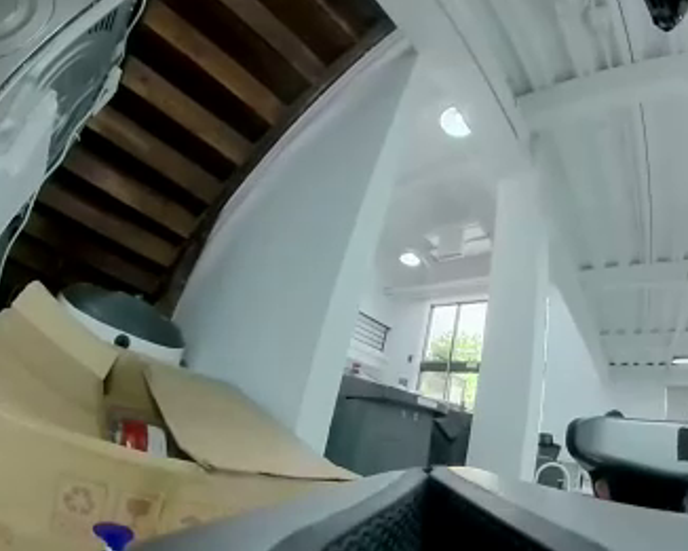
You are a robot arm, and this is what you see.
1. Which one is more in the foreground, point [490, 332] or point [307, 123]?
Point [490, 332]
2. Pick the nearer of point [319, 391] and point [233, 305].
Point [319, 391]
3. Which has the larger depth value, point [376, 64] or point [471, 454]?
Point [376, 64]
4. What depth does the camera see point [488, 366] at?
1.25 m
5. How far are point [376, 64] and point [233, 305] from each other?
1.45 m
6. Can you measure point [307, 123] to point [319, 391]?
1.71 m
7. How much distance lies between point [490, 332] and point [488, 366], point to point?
0.16 m
